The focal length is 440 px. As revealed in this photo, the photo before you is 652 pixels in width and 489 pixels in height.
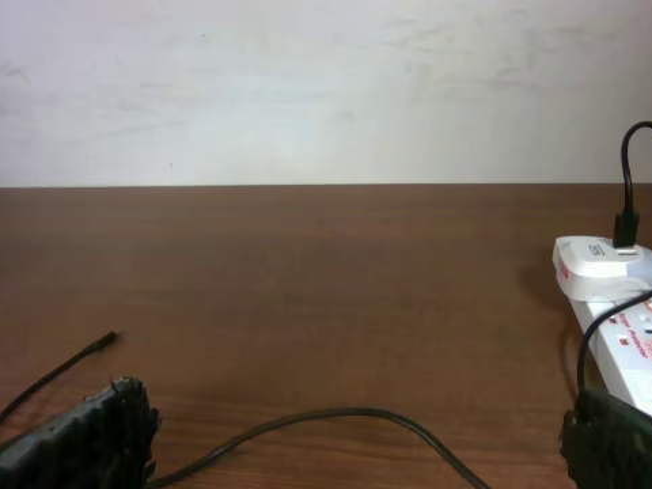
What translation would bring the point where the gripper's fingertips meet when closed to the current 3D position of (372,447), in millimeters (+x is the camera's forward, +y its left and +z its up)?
(178, -21, -92)

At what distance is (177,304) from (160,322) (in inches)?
0.98

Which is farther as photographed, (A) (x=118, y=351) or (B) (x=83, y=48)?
(B) (x=83, y=48)

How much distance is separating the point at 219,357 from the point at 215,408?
0.163ft

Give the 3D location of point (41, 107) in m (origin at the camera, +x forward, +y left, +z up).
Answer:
(0.657, 0.401, 0.194)

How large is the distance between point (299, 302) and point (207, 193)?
1.012ft

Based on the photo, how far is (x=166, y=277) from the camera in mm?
467

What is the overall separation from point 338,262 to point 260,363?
5.84 inches

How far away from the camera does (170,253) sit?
1.671 feet

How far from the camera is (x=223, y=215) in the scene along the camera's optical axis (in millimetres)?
581

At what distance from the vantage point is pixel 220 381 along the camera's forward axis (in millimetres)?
335

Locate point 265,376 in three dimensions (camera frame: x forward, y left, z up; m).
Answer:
(0.334, 0.044, -0.099)

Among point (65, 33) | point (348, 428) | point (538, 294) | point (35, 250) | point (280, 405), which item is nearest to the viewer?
point (348, 428)

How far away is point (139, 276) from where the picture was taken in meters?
0.473

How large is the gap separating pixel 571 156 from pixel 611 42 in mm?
141

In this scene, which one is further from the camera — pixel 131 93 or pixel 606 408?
pixel 131 93

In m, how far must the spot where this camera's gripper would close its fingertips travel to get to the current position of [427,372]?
0.240

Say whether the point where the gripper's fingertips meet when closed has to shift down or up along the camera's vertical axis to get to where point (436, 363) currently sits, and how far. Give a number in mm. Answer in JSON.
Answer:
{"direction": "down", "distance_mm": 54}

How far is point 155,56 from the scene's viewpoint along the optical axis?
59.0 cm

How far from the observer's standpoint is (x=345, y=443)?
277 mm

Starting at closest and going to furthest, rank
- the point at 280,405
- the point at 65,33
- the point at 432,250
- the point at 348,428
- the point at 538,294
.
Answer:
the point at 348,428 < the point at 280,405 < the point at 538,294 < the point at 432,250 < the point at 65,33

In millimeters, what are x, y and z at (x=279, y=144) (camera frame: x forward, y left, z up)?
(621, 63, 139)

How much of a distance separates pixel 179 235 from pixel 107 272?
8.9 cm

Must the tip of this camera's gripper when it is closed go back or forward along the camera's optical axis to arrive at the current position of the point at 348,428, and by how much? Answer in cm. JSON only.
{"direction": "forward", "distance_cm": 19.2}

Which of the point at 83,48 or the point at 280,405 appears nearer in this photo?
the point at 280,405

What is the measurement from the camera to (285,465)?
0.883ft

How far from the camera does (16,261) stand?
0.528m
